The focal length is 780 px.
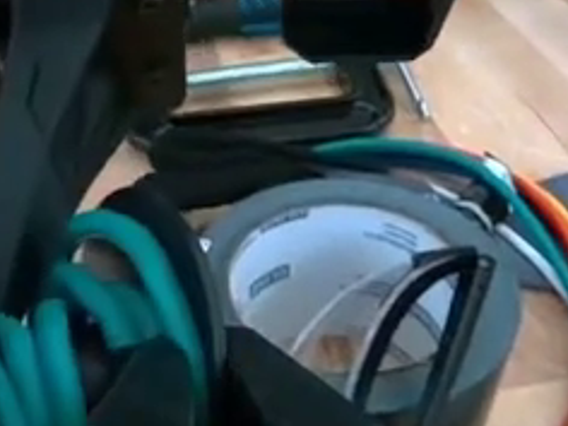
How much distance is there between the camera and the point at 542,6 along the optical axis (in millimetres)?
563

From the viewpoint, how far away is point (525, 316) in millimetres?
354

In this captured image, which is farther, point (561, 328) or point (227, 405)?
point (561, 328)

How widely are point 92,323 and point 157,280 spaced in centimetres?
1.5

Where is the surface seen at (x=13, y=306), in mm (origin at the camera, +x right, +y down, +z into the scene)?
(-45, 16, 123)

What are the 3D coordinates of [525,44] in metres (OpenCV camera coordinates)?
(0.144, -0.104, 0.524)

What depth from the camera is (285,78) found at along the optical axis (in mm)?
483

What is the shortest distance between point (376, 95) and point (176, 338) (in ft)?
1.228

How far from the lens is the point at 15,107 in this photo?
0.428ft

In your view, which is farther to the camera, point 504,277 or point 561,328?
point 561,328

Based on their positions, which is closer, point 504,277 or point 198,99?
point 504,277

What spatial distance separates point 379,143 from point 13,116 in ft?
0.926

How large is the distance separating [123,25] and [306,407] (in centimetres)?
9.7

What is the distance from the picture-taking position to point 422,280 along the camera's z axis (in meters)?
0.210

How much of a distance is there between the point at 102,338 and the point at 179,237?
0.019 metres

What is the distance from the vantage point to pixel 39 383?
10.5cm

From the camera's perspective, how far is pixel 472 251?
22.8 cm

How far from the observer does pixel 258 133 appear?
431 mm

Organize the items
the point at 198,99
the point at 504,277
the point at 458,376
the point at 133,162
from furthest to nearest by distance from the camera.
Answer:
1. the point at 198,99
2. the point at 133,162
3. the point at 504,277
4. the point at 458,376

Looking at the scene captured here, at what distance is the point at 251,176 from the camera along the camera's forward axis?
358mm

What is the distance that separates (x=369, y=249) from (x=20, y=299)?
0.189 m

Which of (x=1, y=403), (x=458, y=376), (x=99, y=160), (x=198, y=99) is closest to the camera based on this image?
(x=1, y=403)

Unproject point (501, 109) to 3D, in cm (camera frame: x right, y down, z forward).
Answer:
(11.6, -5.7, 46.9)
